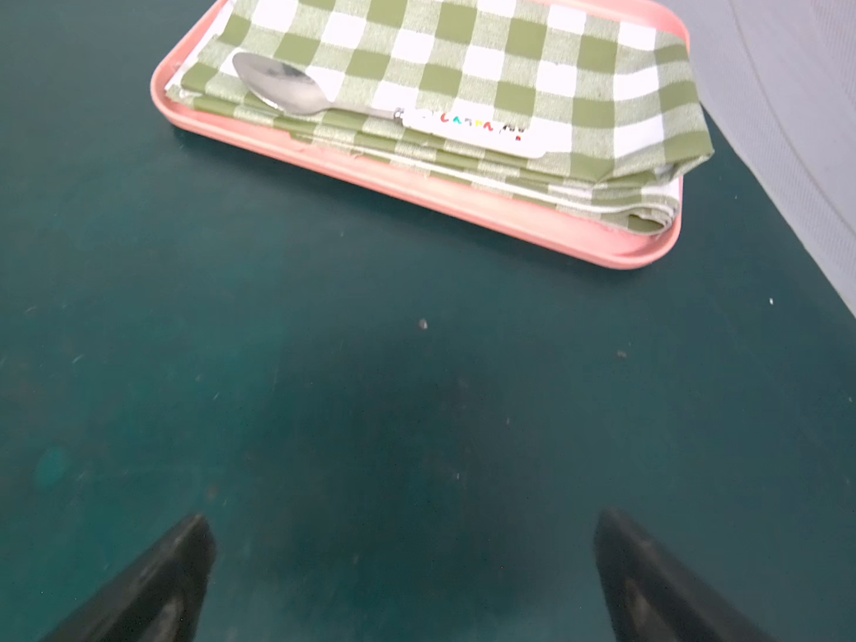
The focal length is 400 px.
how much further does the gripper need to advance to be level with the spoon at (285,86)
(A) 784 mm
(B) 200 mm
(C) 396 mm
B
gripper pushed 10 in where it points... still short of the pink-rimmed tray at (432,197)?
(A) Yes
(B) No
B
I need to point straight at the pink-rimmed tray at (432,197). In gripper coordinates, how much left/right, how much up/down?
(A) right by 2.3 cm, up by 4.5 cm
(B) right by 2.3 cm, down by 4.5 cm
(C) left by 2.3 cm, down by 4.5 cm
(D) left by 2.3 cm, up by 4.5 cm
A
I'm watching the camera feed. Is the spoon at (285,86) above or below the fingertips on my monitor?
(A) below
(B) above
B
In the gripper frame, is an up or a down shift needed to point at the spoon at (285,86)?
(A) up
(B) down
A
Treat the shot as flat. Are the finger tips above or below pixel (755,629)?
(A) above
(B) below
A
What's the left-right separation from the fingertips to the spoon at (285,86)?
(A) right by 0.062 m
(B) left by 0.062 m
B
